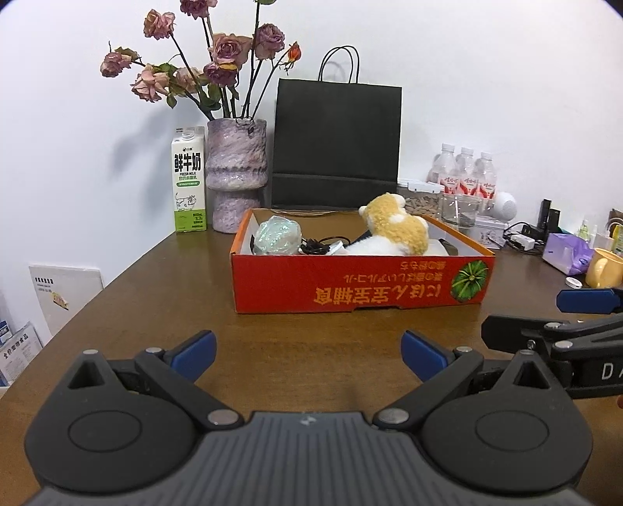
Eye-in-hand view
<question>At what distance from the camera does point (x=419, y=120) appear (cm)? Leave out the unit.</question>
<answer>62.9</answer>
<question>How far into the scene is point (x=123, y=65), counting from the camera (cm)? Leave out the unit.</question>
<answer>39.7</answer>
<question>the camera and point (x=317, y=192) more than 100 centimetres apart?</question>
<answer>no</answer>
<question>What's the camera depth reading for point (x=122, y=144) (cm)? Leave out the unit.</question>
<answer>63.0</answer>
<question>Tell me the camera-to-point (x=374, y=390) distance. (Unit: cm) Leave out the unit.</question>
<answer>22.0</answer>
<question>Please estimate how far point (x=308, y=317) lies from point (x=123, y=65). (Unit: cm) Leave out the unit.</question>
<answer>59.8</answer>
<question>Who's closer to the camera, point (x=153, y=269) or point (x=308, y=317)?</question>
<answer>point (x=308, y=317)</answer>
